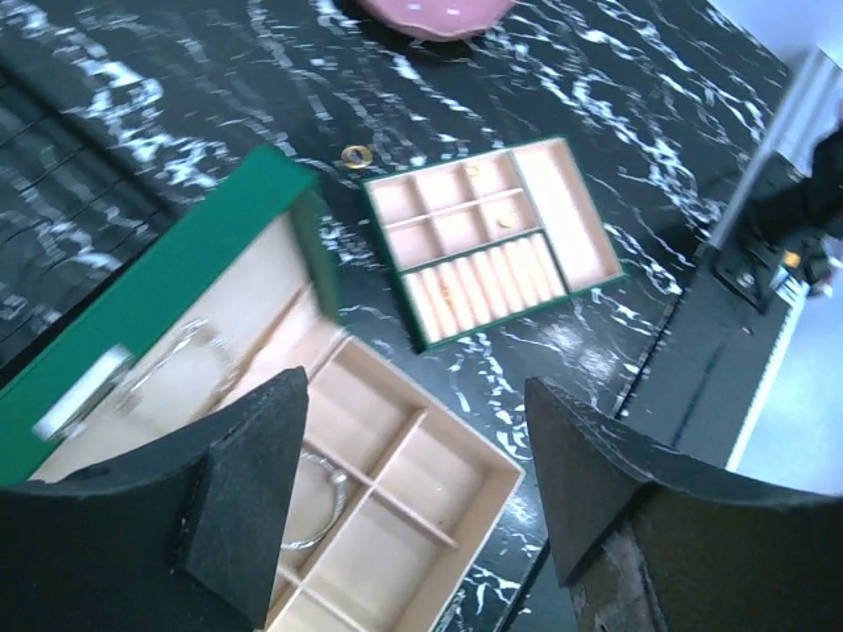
left or right the small green box at (490, 237) ... right
L/R of the black rack at (81, 216) w.r.t. gripper ... left
fingertip plane to the black rack at (81, 216) ... 229mm
